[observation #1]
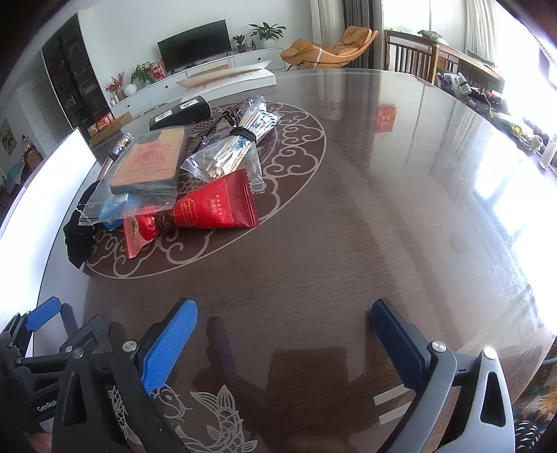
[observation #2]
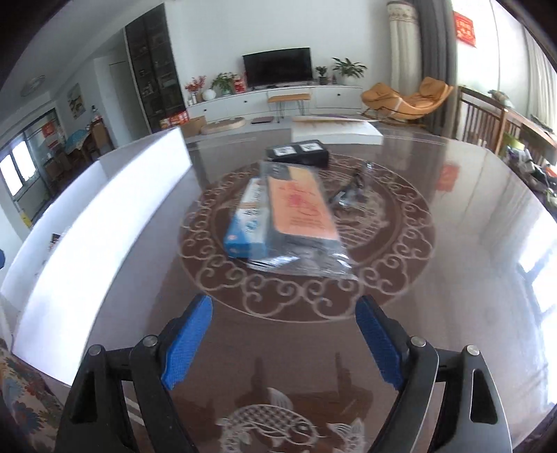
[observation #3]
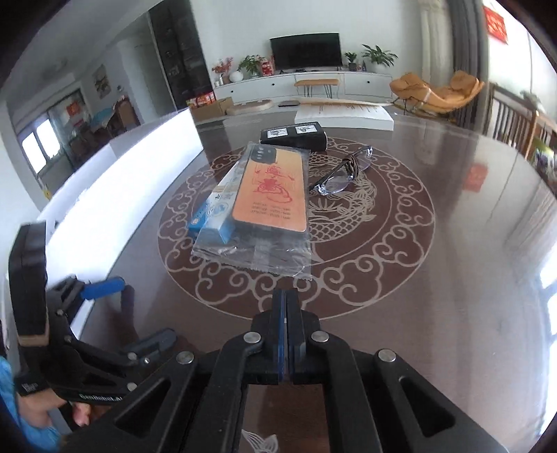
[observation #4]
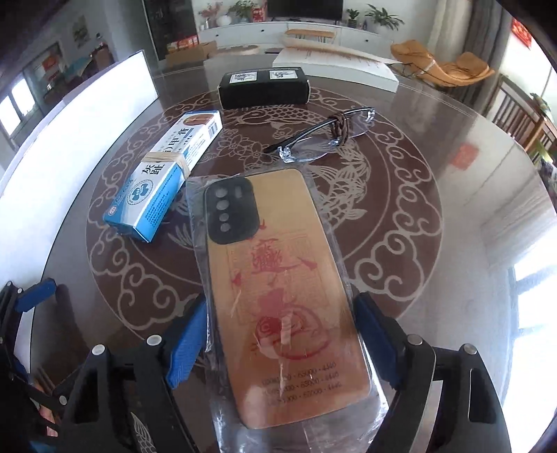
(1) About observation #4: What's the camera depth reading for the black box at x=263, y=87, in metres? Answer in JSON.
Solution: {"answer_m": 0.197}
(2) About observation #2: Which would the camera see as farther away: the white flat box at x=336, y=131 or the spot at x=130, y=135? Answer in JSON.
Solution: {"answer": "spot at x=130, y=135"}
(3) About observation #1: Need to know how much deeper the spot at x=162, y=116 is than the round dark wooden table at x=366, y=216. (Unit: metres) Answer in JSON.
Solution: {"answer_m": 0.115}
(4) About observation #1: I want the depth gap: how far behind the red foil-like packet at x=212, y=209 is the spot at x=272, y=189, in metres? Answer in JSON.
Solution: {"answer_m": 0.030}
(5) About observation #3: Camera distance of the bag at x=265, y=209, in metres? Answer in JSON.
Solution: {"answer_m": 0.200}
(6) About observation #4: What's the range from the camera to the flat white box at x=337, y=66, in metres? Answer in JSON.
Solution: {"answer_m": 0.241}
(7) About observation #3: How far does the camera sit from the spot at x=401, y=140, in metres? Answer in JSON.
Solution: {"answer_m": 0.327}
